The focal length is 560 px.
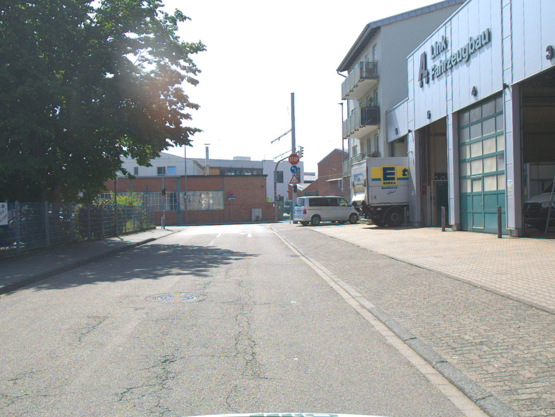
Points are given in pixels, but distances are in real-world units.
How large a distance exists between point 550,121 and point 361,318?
2713 cm

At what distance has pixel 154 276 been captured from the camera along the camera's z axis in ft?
40.2

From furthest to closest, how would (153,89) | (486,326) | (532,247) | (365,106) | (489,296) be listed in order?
(365,106) → (153,89) → (532,247) → (489,296) → (486,326)

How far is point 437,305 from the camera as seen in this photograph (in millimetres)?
8045

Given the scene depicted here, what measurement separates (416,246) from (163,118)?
1117 cm

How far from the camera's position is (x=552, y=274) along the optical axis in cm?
1007

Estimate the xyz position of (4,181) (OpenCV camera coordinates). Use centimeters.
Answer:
(-1064, -101, 2159)

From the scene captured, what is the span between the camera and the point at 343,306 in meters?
8.74

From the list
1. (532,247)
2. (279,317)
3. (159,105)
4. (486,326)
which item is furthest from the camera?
(159,105)

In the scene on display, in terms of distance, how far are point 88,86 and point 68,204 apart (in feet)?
15.3

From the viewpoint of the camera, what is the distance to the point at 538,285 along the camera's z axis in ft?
29.3

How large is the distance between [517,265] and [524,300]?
3906 mm

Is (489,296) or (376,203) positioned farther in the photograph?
(376,203)

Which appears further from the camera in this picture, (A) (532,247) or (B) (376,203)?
(B) (376,203)

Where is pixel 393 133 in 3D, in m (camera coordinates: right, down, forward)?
(6.85, -4.22, 33.33)

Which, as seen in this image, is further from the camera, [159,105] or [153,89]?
[159,105]

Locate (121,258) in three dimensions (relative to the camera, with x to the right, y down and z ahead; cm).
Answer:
(-511, 154, 1819)

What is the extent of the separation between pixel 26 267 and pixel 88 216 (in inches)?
395

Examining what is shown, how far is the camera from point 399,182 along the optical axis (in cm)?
3054

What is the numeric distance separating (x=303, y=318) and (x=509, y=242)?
11.2 meters

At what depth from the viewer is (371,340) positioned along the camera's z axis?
6.57 metres

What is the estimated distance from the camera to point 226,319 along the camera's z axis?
765cm

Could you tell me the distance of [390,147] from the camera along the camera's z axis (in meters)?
34.8
